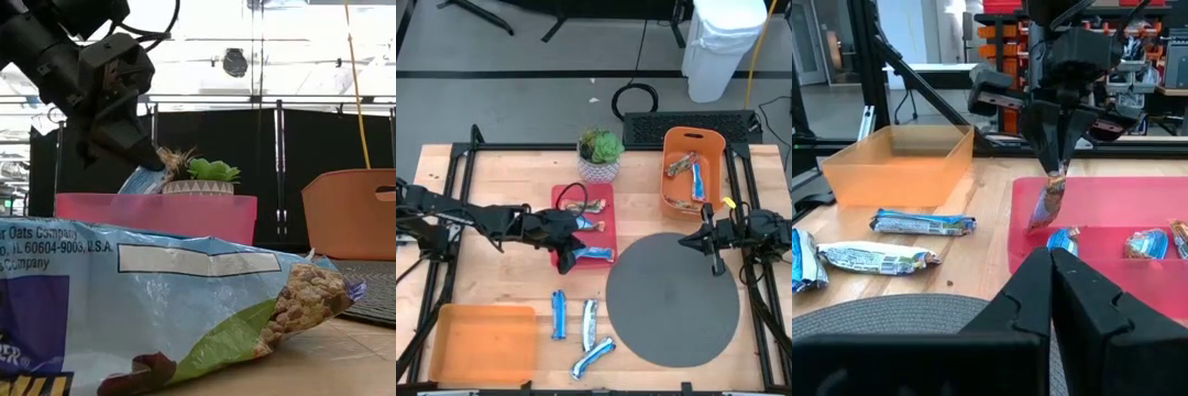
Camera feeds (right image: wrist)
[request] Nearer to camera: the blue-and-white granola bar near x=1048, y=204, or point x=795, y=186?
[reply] Closer: the blue-and-white granola bar near x=1048, y=204
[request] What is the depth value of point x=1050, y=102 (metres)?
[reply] Point x=1050, y=102 sits about 0.356 metres away.
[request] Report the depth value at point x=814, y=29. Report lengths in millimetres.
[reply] That's 4499 millimetres.
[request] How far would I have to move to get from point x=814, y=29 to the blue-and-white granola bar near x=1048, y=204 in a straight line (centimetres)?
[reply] Close to 512.7 centimetres.
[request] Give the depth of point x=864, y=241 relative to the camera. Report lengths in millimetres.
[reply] It's roughly 451 millimetres from the lens.
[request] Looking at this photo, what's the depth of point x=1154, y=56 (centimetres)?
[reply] The depth is 203.9 centimetres.
